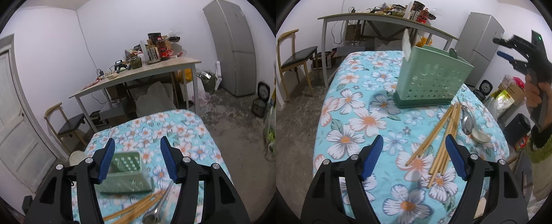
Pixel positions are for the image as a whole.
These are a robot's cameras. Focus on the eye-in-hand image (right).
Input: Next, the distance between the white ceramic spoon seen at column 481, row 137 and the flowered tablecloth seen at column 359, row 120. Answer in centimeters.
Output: 30.6 centimeters.
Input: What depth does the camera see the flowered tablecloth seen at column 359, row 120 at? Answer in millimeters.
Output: 176 millimeters.
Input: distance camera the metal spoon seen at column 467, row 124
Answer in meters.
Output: 0.265 meters.
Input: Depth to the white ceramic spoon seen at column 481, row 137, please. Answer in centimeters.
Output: 25.0 centimeters.
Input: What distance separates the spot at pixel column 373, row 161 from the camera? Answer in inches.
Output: 3.1 inches.
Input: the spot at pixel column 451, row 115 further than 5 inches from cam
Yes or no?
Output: Yes.
